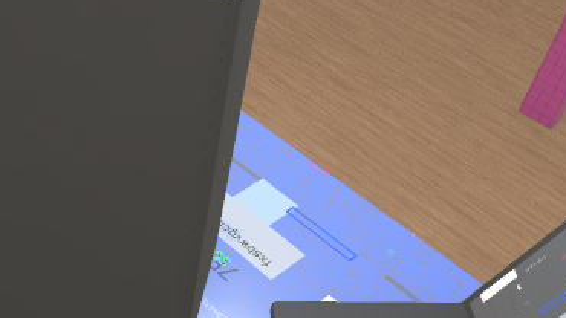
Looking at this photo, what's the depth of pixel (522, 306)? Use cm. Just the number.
91.7

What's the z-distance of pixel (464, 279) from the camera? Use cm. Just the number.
103.9

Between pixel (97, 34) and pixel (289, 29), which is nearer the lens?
pixel (97, 34)

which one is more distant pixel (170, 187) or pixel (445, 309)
pixel (445, 309)

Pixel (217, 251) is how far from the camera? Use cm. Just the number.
99.9

